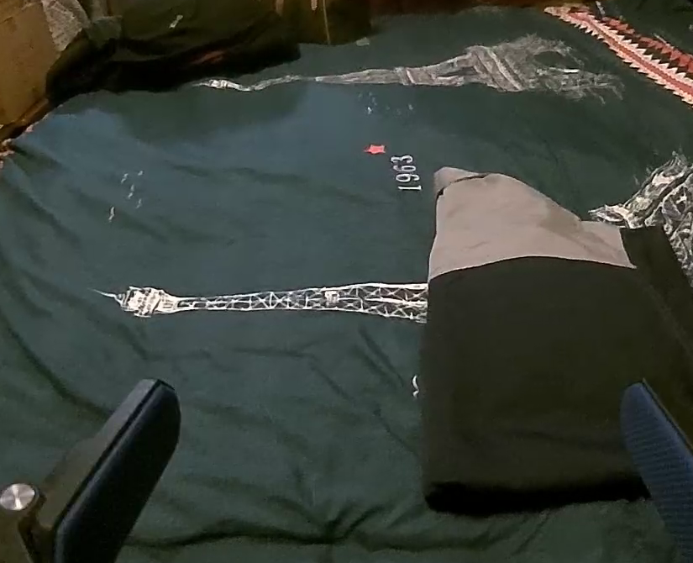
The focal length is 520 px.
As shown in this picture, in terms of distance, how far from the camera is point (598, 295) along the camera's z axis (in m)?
0.40

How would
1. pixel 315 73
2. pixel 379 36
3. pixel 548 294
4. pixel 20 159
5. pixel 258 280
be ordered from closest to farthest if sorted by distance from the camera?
pixel 548 294
pixel 258 280
pixel 20 159
pixel 315 73
pixel 379 36

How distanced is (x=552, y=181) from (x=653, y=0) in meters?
0.96

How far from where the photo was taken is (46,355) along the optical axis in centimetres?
44.4

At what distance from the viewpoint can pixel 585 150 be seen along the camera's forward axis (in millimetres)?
624

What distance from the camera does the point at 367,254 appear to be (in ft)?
1.74

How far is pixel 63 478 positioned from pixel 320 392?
338 mm

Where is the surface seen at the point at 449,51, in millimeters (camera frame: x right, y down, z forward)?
(205, -468, 967)

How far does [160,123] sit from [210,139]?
136mm

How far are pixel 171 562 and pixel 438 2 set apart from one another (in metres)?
1.48

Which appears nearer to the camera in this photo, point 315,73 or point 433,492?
point 433,492

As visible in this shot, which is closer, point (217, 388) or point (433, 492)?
point (433, 492)

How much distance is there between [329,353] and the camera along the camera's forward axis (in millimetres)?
438

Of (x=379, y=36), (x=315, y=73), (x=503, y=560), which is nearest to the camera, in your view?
(x=503, y=560)

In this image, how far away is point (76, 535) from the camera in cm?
6.8

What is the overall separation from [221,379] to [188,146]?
0.44m

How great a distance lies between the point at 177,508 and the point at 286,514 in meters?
0.08

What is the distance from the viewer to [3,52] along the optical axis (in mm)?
1274

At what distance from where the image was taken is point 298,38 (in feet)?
3.45

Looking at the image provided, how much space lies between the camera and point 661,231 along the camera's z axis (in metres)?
0.47

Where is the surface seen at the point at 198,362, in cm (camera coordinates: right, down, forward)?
(-13.1, 7.2, 44.1)

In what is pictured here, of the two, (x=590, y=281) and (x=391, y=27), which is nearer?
(x=590, y=281)

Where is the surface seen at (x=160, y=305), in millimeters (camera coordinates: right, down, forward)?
(-188, 26, 499)
